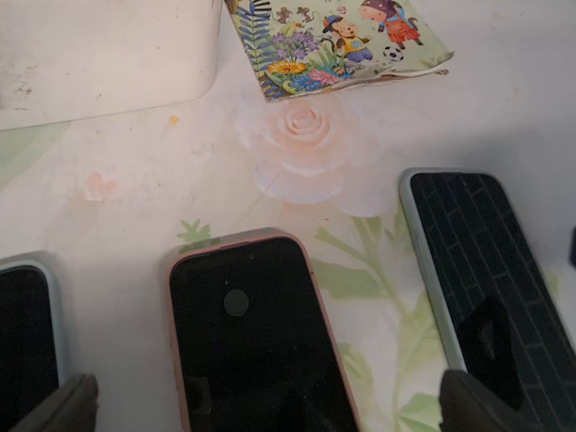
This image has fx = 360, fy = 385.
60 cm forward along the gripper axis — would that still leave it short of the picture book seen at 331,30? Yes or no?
no
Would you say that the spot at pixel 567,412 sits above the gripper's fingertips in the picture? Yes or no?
no
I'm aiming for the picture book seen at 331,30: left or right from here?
right
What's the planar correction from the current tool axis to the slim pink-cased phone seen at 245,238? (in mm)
left: 12 mm; down: 30 mm
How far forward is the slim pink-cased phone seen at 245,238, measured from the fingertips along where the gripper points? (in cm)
approximately 9.9 cm
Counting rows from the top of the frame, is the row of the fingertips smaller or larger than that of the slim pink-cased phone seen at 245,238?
larger
